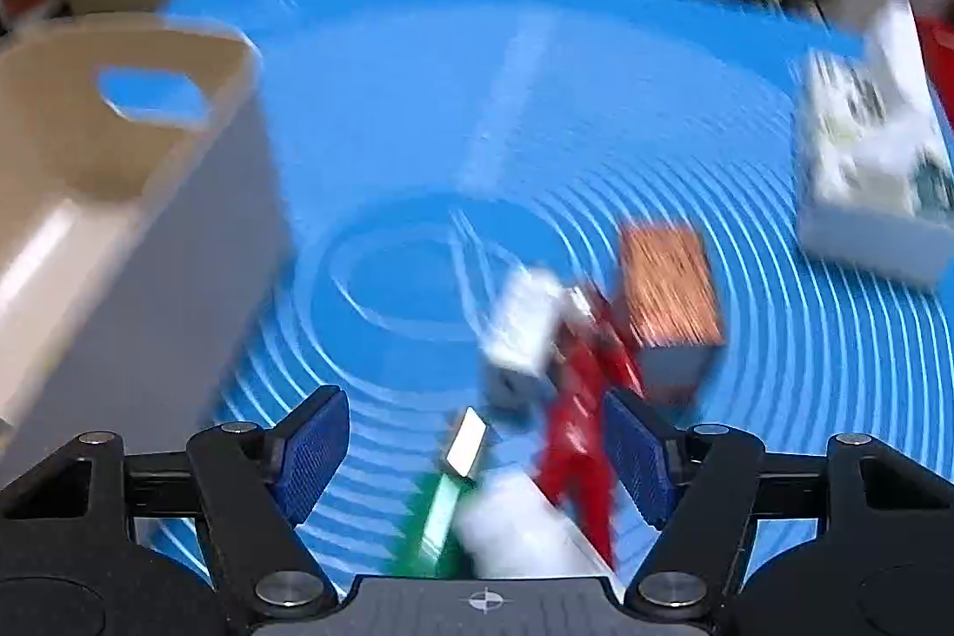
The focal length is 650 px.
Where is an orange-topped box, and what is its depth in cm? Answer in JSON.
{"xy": [668, 300], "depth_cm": 24.4}
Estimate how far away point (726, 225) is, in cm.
33.8
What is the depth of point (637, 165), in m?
0.371
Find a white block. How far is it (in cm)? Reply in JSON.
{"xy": [524, 326], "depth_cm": 26.0}
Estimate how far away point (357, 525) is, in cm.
24.0
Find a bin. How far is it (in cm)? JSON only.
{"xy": [54, 197], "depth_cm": 34.1}
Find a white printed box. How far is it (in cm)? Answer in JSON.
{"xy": [873, 170], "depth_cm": 27.3}
